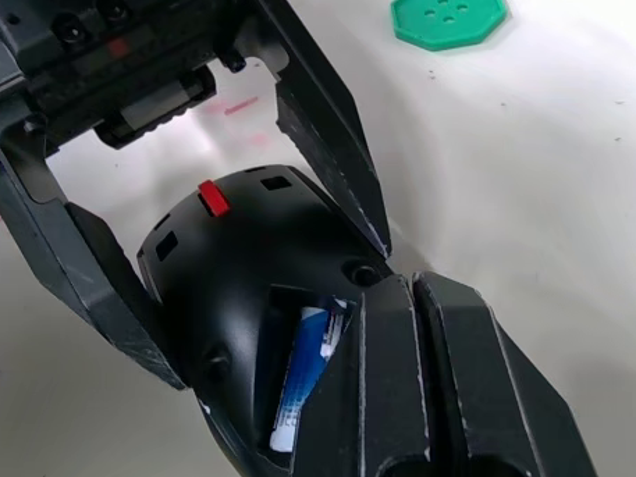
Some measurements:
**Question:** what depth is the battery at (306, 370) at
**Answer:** approximately 0.123 meters

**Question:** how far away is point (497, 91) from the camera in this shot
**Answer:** approximately 0.194 meters

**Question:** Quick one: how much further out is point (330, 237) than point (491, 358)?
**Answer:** approximately 0.071 meters

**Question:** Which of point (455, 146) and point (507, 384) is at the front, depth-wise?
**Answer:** point (507, 384)

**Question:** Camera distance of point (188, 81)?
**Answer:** approximately 0.164 meters

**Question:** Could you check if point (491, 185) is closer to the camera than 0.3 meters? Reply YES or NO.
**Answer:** YES

